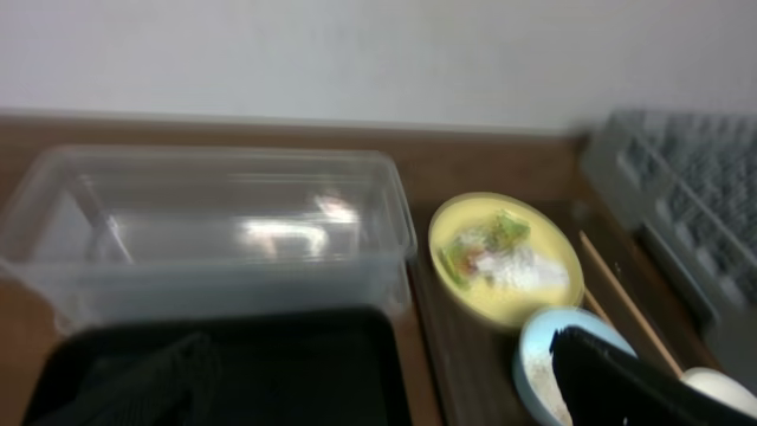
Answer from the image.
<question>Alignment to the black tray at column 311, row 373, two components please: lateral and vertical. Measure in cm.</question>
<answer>It needs 6.3 centimetres to the left and 21.1 centimetres down.</answer>
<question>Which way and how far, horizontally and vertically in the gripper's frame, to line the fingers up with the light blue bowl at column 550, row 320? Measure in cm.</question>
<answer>To center the light blue bowl at column 550, row 320 on the tool axis, the gripper moves 16.7 centimetres to the right and 18.9 centimetres down.</answer>
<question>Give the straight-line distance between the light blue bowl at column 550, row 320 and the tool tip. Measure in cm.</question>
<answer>33.7 centimetres away.</answer>
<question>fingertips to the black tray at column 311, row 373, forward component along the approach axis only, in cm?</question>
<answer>17.8 centimetres from the fingertips.</answer>
